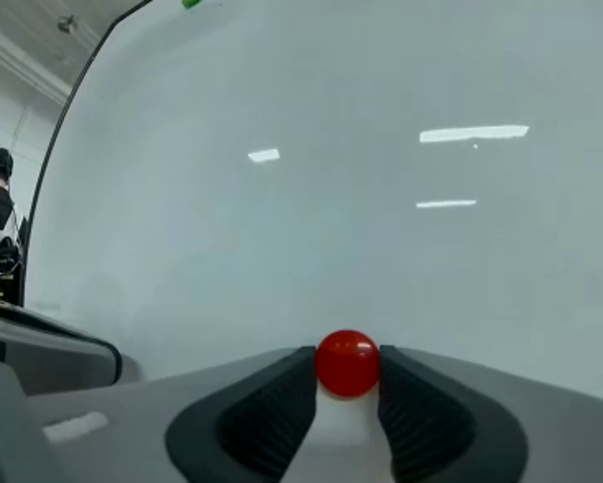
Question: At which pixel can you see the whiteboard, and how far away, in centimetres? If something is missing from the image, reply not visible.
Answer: column 478, row 133, 11.3 cm

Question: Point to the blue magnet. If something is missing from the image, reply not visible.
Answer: not visible

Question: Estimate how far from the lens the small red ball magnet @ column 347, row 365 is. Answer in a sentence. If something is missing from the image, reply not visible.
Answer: It's 11.2 cm away.

